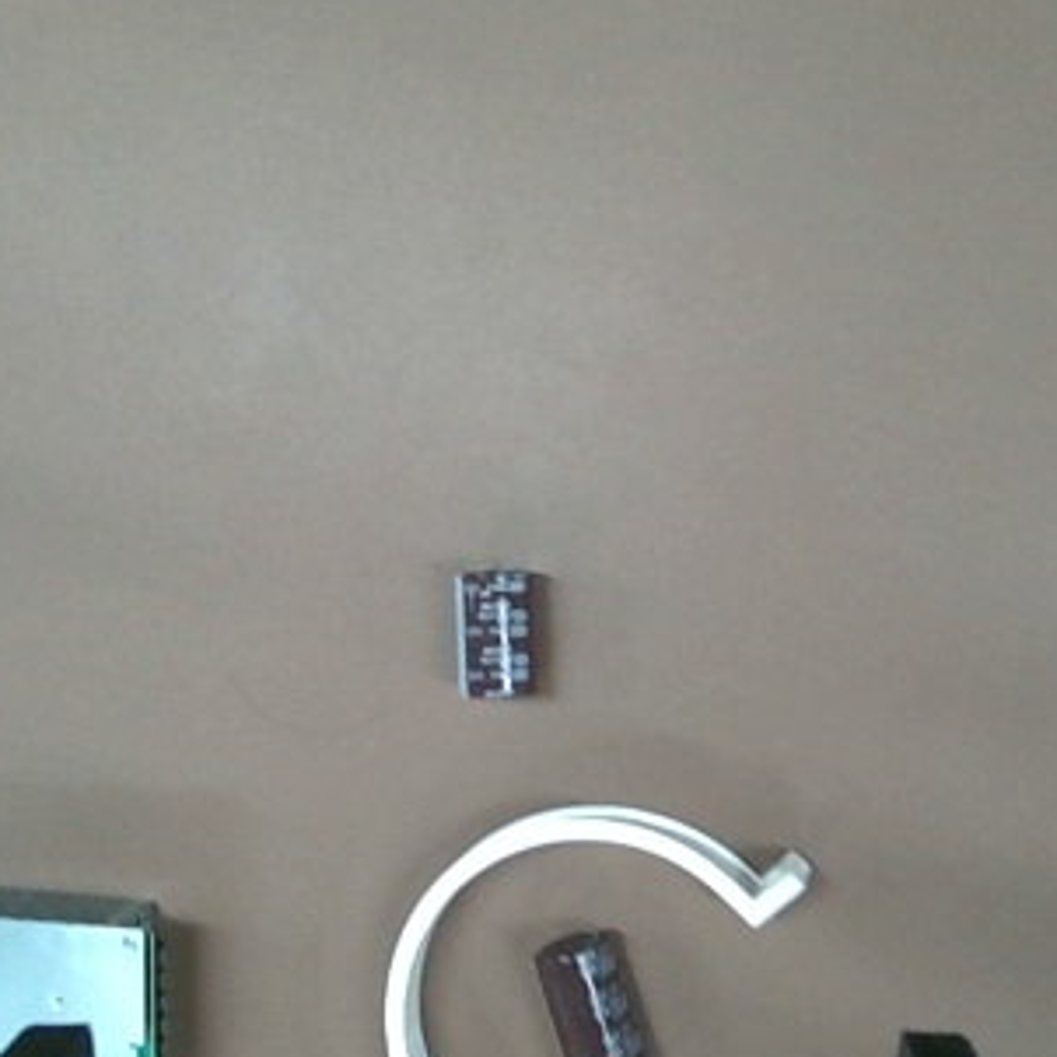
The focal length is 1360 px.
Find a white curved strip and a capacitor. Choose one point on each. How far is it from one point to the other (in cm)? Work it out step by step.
White curved strip: at (754, 894), depth ≈ 50.1 cm
Capacitor: at (589, 988), depth ≈ 50.9 cm
Offset in the image plane ≈ 7.1 cm
Depth offset = 50.9 - 50.1 = 0.8 cm
Distance = √(offset in the image plane² + depth offset²) = √(7.1² + 0.8²) = 7.1 cm
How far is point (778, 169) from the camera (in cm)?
49.9
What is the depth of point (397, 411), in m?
0.527
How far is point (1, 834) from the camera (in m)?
0.566
